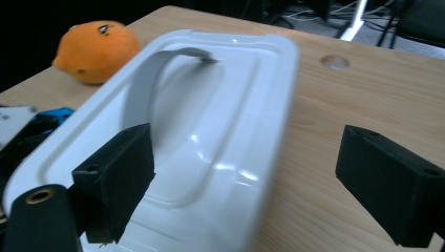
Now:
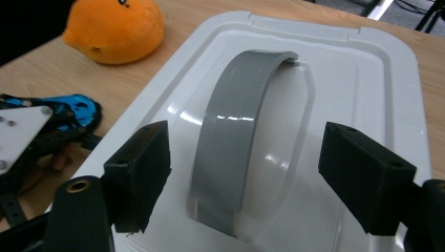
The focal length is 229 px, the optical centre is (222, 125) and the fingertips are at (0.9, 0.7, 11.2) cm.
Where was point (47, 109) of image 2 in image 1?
[33, 108]
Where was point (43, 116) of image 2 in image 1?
[29, 114]
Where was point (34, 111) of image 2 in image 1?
[21, 110]
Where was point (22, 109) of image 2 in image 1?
[14, 107]
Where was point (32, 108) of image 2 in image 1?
[21, 107]
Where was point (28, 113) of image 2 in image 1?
[17, 112]
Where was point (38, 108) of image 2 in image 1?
[25, 108]
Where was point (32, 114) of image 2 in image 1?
[20, 112]
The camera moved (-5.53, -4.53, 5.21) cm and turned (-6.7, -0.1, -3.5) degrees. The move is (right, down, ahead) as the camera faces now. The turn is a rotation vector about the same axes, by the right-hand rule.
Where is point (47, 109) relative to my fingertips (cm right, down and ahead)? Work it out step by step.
Same point in image 1: (33, 108)
Lens distortion: small
Without the rotation = (33, 108) rotated by (6.7, 0.1, 3.5) degrees = (32, 69)
Parallax in y = 69 - 109 = -40 px
Pixels from centre = 69 - 125 = -56 px
Depth = (focal length * move down - pixels from centre * move ahead) / parallax = (229 * (-4.53) - (-56) * 5.21) / (-40) = (-1037.37 - (-291.76)) / (-40) = -745.61 / (-40) = 18.6 cm
Right of the camera = (x - centre x) * depth / focal length = (47 - 222) * 18.6 / 229 = -14.2 cm
Down from the camera = (y - centre y) * depth / focal length = (109 - 125) * 18.6 / 229 = -1.3 cm
Offset = (right, down, depth) - fingertips = (-14.2, -1.3, 18.6) - (0.9, 0.7, 11.2) = (-15.1, -2.0, 7.4) cm
Would closing now pinch that exact spot? no
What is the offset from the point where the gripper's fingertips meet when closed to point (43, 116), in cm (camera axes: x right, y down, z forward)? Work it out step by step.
Same point in image 1: (29, 114)
Lens distortion: small
Without the rotation = (29, 114) rotated by (6.7, 0.1, 3.5) degrees = (29, 75)
Parallax in y = 75 - 116 = -41 px
Pixels from centre = 75 - 125 = -50 px
Depth = (focal length * move down - pixels from centre * move ahead) / parallax = (229 * (-4.53) - (-50) * 5.21) / (-41) = (-1037.37 - (-260.5)) / (-41) = -776.87 / (-41) = 18.9 cm
Right of the camera: about -14.9 cm
Down from the camera: about -0.8 cm
Offset = (right, down, depth) - fingertips = (-14.9, -0.8, 18.9) - (0.9, 0.7, 11.2) = (-15.8, -1.5, 7.7) cm
Would closing now pinch that exact spot? no
